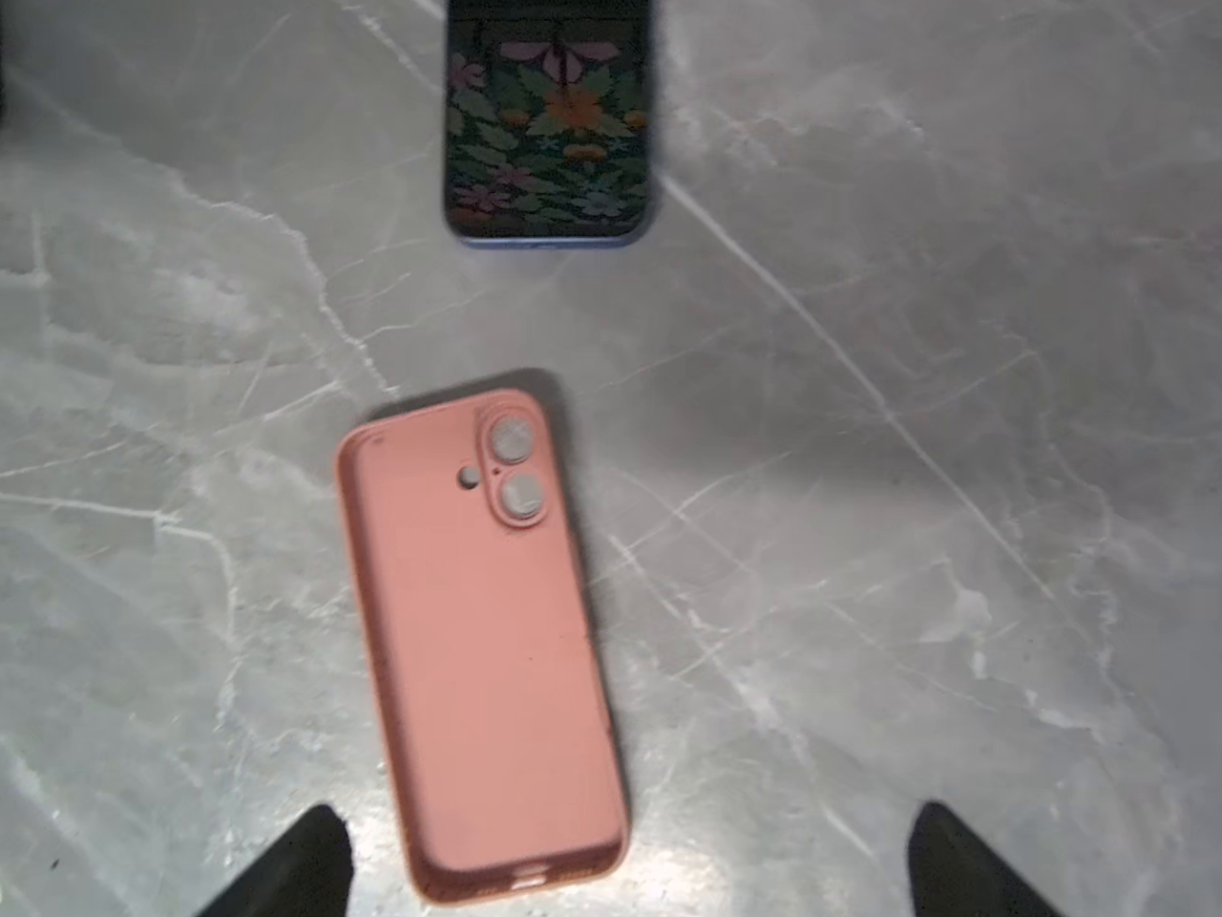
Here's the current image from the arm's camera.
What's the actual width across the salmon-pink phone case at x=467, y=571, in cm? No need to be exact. 8 cm.
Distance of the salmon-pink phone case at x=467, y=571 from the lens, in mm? 218 mm.
